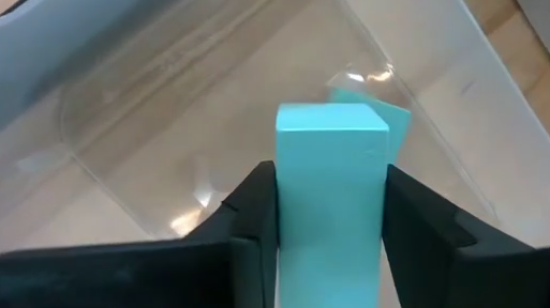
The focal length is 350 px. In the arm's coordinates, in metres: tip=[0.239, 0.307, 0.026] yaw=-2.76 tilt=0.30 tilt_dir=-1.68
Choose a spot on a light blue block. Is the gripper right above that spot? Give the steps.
Light blue block: pixel (332, 135)
Spot straight below the gripper: (342, 183)
Gap right in the image ≈ -0.007 m
Gap up in the image ≈ 0.018 m
Image right, in the arm's axes = (cos(yaw), sin(yaw)) = (cos(-2.76), sin(-2.76)) = (-0.928, -0.372)
Image up, in the arm's axes = (-sin(yaw), cos(yaw)) = (0.372, -0.928)
Move = gap right × image right + gap up × image up = -0.007 × (-0.928, -0.372) + 0.018 × (0.372, -0.928) = (0.013, -0.014) m
Target = tip + move = (0.239, 0.307) + (0.013, -0.014) = (0.252, 0.293) m
Distance to move = √(0.013² + (-0.014)²) = 0.019 m
Lined up (within 0.02 m)? 0.019 < 0.02, so yes
